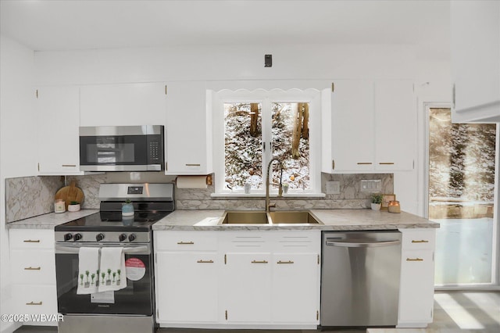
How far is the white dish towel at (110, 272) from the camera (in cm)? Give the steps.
Opposite edges: (112, 246), (112, 291)
Real span ≈ 35.3 cm
Span in pixels = 291 - 246 = 45 px
Focal length ≈ 270 px
Depth = focal length · real span / span in pixels = 270 · 35.3 / 45 = 211.8 cm
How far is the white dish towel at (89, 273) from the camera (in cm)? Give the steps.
Opposite edges: (89, 246), (87, 294)
Real span ≈ 38.2 cm
Span in pixels = √((89 - 87)² + (294 - 246)²) = 48 px
Depth = focal length · real span / span in pixels = 270 · 38.2 / 48 = 214.9 cm
